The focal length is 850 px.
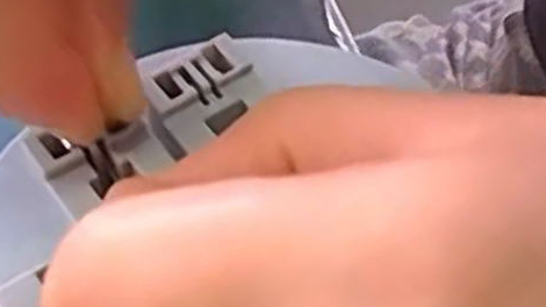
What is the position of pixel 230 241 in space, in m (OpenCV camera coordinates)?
(-0.004, 0.009, 0.087)

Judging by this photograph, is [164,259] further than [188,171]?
No

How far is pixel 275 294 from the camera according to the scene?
82 mm

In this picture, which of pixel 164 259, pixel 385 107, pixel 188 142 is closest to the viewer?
pixel 164 259

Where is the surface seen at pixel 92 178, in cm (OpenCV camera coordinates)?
(-3.2, 0.4, 14.8)

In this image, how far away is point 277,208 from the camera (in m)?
0.088

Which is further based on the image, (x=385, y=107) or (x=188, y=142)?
(x=188, y=142)

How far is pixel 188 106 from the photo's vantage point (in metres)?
0.157

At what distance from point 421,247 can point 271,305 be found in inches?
0.61

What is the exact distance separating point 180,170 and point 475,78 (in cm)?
28.1

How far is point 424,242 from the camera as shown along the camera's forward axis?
82mm

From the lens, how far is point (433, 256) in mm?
81

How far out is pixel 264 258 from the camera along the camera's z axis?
8.4 cm

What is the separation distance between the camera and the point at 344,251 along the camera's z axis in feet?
0.269

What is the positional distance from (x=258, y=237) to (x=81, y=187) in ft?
0.227

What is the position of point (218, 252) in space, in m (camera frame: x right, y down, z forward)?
(-0.006, 0.010, 0.086)

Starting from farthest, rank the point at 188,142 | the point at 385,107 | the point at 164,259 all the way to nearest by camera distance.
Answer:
1. the point at 188,142
2. the point at 385,107
3. the point at 164,259

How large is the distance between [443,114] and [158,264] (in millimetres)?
52

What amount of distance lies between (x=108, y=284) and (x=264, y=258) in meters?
0.017

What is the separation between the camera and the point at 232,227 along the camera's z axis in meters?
0.088

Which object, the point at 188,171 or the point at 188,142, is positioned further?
the point at 188,142

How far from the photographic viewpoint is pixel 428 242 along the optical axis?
0.082 metres

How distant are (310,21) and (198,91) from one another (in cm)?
5.2
